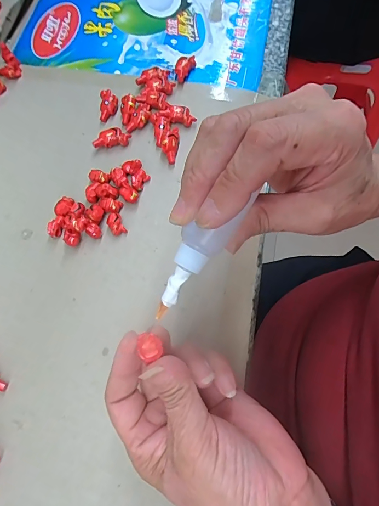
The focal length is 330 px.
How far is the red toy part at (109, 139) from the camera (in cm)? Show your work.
Edges: (93, 141), (130, 137)
Actual size: about 3.8 cm
Apparent size = sqrt((130 - 93)^2 + (141 - 137)^2) = 37 px
Distance from the camera = focal length * actual size / apparent size = 330 * 3.8 / 37 = 33.9 cm
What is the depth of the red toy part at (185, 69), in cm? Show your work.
Edges: (194, 56), (176, 79)
Actual size: about 3.3 cm
Apparent size = sqrt((194 - 176)^2 + (79 - 56)^2) = 29 px
Distance from the camera = focal length * actual size / apparent size = 330 * 3.3 / 29 = 37.6 cm
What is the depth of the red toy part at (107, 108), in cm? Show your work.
Edges: (106, 89), (105, 122)
Actual size: about 3.5 cm
Apparent size = sqrt((106 - 105)^2 + (122 - 89)^2) = 33 px
Distance from the camera = focal length * actual size / apparent size = 330 * 3.5 / 33 = 35.0 cm
